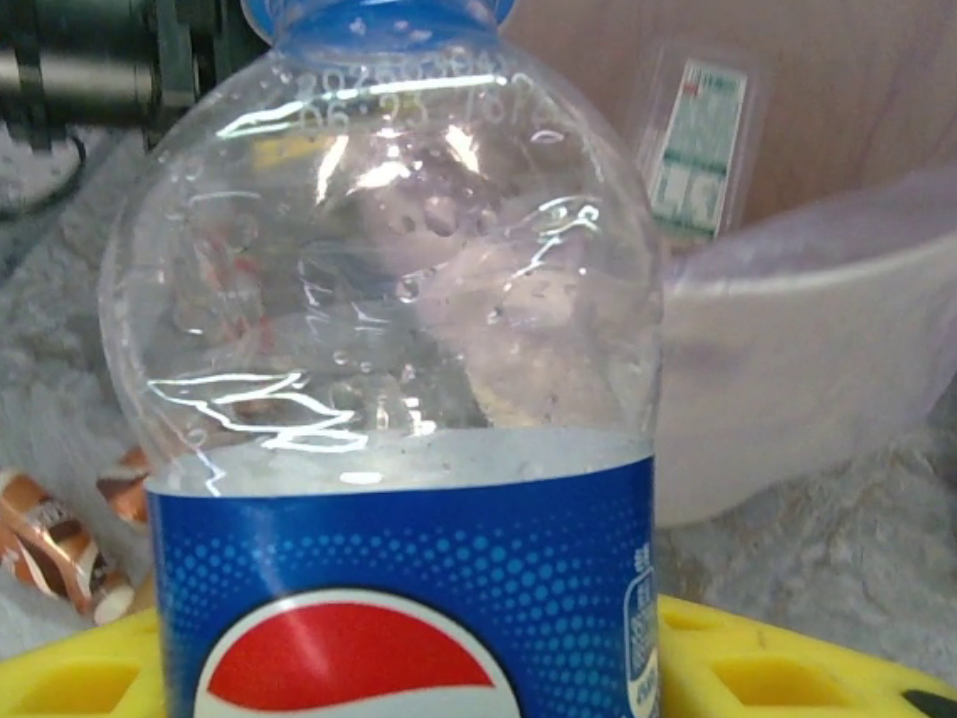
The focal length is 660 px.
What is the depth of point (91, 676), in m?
0.071
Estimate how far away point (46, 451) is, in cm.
57.3
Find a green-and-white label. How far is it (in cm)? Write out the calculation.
Location: (693, 168)
Edge pixels: (665, 142), (732, 155)
Span in the image = √((732 - 665)² + (155 - 142)²) = 68 px
Actual span ≈ 2.7 cm
Distance = focal length × actual span / span in the image = 660 × 2.7 / 68 = 26.2 cm
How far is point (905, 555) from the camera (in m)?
0.389
